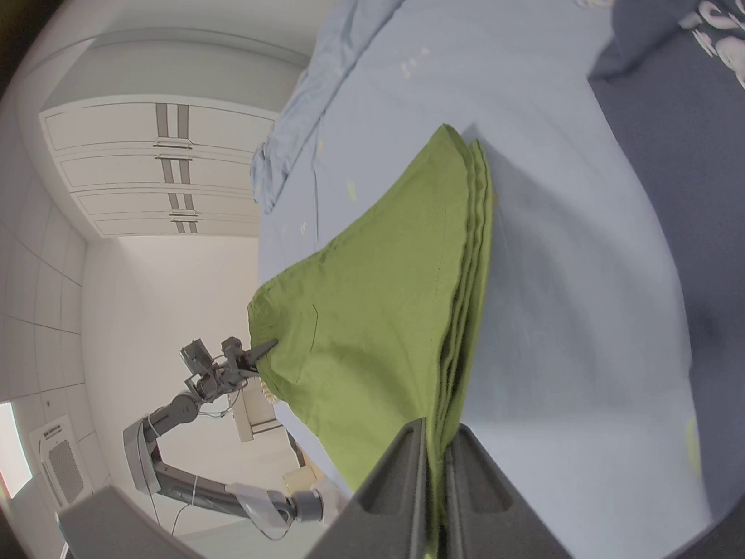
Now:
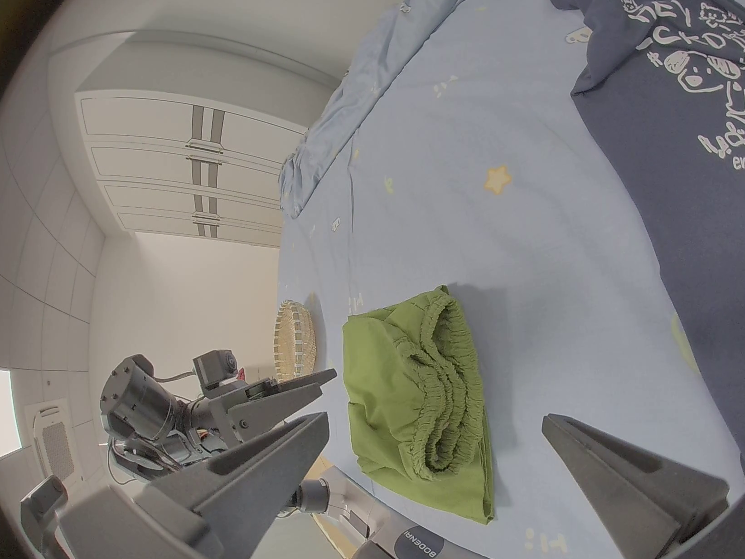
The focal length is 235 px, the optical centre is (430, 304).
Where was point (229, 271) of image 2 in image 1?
[214, 264]
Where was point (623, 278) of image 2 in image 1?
[639, 366]
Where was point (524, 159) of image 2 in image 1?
[516, 169]
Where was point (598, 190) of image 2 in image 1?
[623, 233]
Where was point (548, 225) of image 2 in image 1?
[547, 275]
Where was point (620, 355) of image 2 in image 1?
[617, 452]
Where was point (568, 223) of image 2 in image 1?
[575, 276]
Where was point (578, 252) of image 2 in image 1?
[584, 321]
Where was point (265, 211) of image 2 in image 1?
[242, 202]
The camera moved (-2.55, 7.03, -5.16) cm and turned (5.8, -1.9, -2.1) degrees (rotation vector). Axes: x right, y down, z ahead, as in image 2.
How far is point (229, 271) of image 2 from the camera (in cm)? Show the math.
Match in image 1: (214, 264)
Lens distortion: too large to triangulate
Depth: about 266.8 cm
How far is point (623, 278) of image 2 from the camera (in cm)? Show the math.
Match in image 1: (639, 366)
Lens distortion: too large to triangulate
Depth: about 14.8 cm
